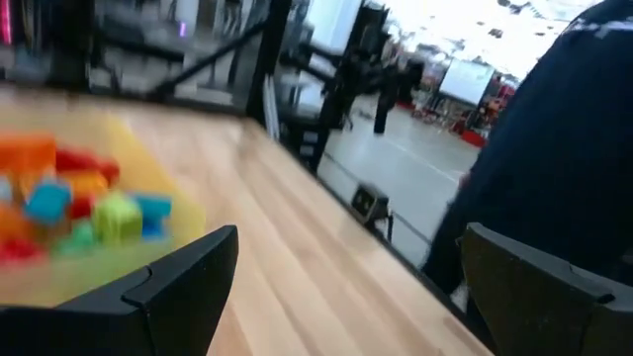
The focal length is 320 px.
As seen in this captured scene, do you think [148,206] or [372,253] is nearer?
[148,206]

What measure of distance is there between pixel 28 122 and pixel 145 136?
0.17 m

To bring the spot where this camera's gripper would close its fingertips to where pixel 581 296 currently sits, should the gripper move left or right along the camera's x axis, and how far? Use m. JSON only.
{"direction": "right", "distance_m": 0.040}

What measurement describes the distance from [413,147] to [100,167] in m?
4.60

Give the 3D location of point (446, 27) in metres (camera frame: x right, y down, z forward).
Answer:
(1.797, -2.180, 4.490)

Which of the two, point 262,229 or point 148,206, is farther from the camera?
point 262,229

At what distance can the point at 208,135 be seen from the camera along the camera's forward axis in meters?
0.60

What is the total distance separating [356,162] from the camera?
131.07 inches

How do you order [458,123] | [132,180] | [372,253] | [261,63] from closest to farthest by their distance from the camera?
[132,180] < [372,253] < [261,63] < [458,123]

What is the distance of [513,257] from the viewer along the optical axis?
79mm

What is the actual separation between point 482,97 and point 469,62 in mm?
550

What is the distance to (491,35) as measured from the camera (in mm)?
4446

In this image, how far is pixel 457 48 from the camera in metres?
4.58

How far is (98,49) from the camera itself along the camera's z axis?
23.19 inches

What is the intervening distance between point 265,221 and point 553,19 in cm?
553.0

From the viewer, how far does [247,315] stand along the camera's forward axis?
0.885 ft

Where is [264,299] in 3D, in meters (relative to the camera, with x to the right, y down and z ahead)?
(-0.050, 0.107, 0.292)

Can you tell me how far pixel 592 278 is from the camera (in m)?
0.07

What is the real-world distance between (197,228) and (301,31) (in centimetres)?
215.7

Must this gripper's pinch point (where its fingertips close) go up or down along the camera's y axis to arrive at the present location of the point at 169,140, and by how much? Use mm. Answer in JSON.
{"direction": "up", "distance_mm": 87}

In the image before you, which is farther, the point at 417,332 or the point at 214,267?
the point at 417,332

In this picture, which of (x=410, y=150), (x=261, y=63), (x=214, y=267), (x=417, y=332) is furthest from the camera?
(x=410, y=150)

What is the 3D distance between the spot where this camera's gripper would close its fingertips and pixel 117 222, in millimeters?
202

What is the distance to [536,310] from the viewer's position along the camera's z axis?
7.2cm

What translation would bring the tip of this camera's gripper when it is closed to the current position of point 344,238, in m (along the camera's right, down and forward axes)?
(0.024, 0.057, 0.320)

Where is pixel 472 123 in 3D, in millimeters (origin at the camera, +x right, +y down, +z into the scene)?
(2430, -928, 5066)

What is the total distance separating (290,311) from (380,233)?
0.701ft
